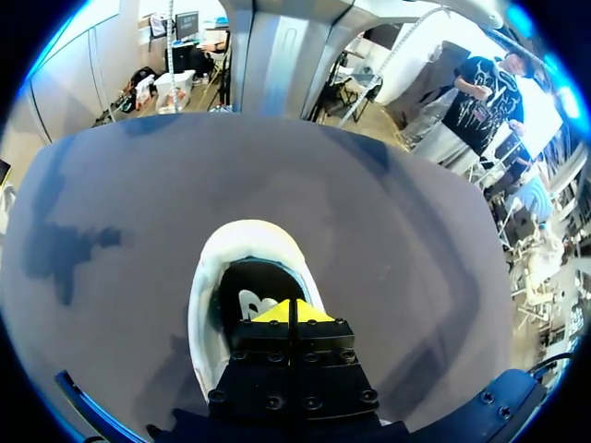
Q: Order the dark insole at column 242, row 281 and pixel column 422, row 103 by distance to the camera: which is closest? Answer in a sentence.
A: Between pixel column 422, row 103 and the dark insole at column 242, row 281, the nearer to the camera turns out to be the dark insole at column 242, row 281.
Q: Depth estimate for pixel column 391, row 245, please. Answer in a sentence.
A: Measured from the camera, pixel column 391, row 245 is 10.0 inches away.
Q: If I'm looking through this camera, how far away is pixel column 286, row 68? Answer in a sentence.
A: Pixel column 286, row 68 has a depth from the camera of 17.0 inches.
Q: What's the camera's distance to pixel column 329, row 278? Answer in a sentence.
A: In this image, the depth of pixel column 329, row 278 is roughly 8.3 inches.
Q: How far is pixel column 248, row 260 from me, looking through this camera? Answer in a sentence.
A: The range from the camera to pixel column 248, row 260 is 3.9 inches.
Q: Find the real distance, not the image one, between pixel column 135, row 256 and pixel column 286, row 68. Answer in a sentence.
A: The distance from pixel column 135, row 256 to pixel column 286, row 68 is 22.8 inches.
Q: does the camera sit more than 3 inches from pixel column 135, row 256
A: Yes
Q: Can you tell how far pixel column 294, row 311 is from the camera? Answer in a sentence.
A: Measured from the camera, pixel column 294, row 311 is 3.6 inches away.
